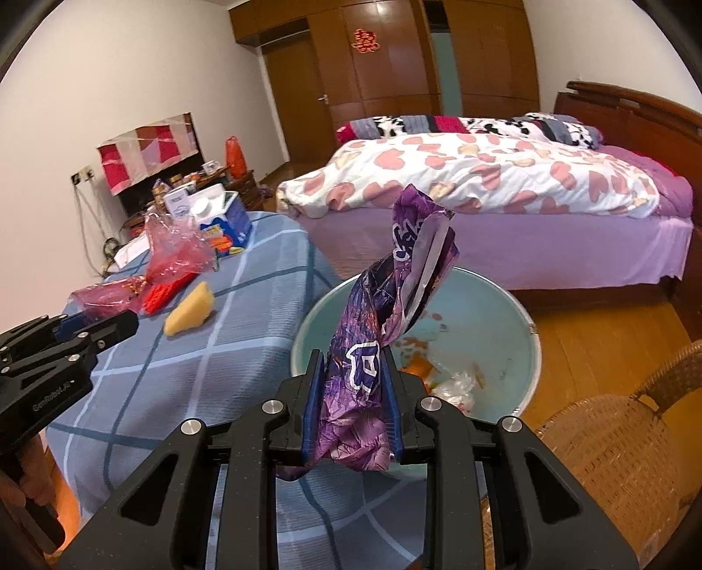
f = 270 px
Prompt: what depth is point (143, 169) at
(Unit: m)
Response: about 1.290 meters

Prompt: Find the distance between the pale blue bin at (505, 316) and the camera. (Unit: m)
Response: about 0.242 meters

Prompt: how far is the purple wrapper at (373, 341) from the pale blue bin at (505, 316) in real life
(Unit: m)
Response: about 0.201 meters

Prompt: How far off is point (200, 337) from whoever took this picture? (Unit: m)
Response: about 0.260 meters

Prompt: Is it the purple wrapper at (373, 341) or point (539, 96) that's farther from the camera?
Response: point (539, 96)

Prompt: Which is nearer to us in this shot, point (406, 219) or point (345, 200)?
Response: point (406, 219)

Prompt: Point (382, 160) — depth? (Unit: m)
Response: about 0.767 meters

